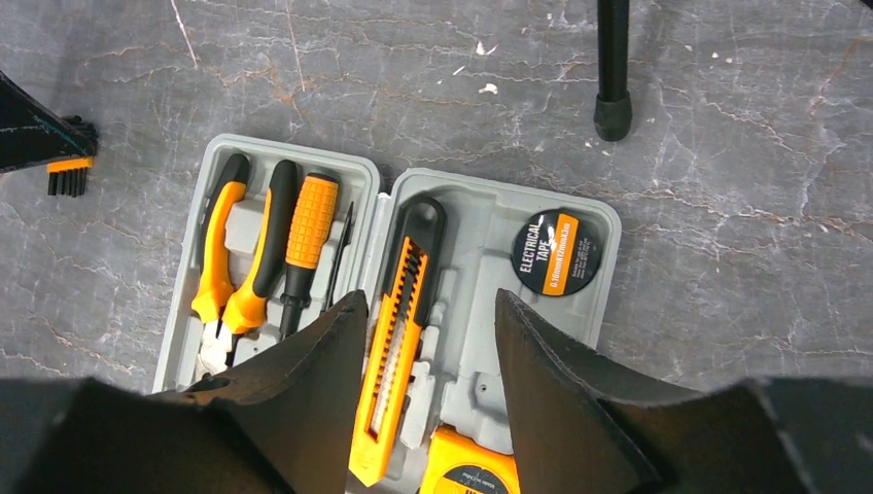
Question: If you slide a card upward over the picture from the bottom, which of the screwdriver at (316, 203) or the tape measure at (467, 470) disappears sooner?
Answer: The tape measure.

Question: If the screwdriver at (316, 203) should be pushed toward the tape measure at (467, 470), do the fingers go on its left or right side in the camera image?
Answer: Left.

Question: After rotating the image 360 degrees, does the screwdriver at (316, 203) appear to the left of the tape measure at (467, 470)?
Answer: Yes.

